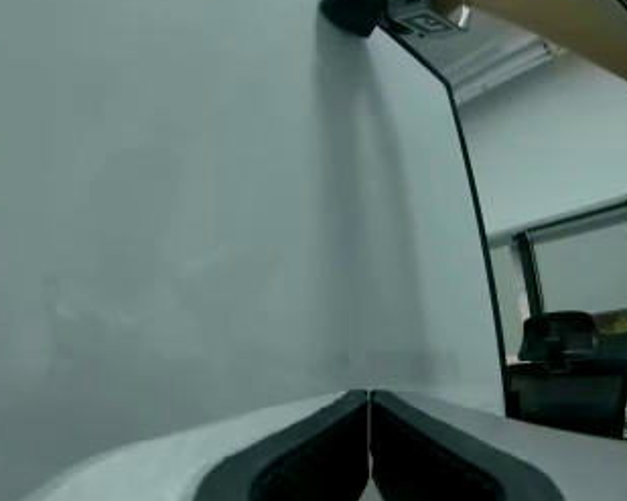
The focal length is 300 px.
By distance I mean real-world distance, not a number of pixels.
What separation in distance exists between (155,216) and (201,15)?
16.8 cm

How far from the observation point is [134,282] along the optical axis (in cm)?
14.7

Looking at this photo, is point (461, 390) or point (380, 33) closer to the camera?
point (461, 390)

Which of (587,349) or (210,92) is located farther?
(587,349)

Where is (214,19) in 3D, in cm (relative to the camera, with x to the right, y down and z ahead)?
(-8.5, -18.2, 20.8)

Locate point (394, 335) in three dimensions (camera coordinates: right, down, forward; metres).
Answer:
(0.070, 0.076, 0.256)

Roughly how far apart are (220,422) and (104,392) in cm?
6.2

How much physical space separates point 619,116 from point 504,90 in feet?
2.805

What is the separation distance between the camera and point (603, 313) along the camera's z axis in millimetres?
1376

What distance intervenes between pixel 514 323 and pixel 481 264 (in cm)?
191.8

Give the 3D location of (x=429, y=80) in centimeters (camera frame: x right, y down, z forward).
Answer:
(19.0, -29.5, 45.5)

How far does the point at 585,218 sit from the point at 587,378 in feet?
3.947

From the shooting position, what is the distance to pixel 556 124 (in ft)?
5.065

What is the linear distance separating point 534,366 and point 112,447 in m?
1.331

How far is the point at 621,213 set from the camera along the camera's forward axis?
1.291 meters

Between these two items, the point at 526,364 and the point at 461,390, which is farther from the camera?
the point at 526,364

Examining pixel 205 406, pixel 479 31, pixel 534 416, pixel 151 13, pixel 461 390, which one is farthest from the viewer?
pixel 479 31

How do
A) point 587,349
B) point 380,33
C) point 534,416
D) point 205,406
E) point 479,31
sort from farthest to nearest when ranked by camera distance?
point 479,31
point 534,416
point 587,349
point 380,33
point 205,406

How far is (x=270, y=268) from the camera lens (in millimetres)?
198

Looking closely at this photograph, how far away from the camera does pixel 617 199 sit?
1.264 meters

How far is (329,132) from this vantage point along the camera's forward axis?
0.263 metres

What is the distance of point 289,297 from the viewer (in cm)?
20.1

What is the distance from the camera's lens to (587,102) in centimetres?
136.7
